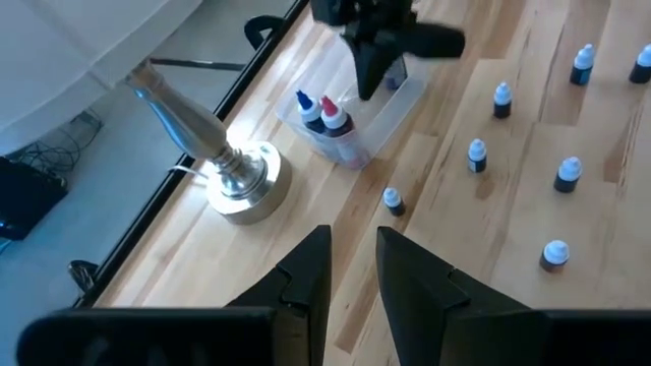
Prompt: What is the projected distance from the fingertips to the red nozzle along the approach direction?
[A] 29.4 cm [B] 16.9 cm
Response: A

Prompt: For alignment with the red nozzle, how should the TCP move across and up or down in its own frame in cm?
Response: Left: 0.8 cm and up: 1.0 cm.

